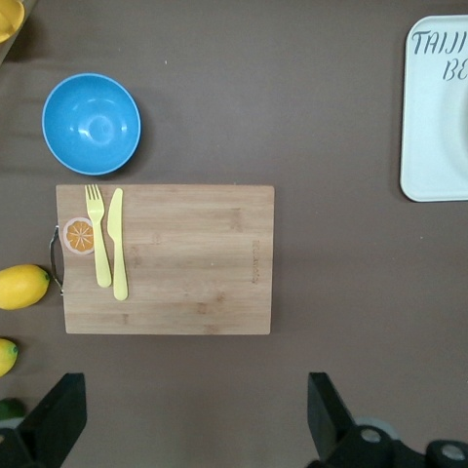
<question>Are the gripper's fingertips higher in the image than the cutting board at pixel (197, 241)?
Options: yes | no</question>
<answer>no</answer>
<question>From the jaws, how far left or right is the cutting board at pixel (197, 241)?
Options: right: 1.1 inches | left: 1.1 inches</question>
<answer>left: 1.1 inches</answer>
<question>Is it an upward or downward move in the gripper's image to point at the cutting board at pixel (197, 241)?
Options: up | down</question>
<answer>up</answer>
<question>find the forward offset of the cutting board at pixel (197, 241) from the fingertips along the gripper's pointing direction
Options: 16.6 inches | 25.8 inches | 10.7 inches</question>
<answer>16.6 inches</answer>
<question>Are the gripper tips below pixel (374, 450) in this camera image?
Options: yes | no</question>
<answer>no</answer>
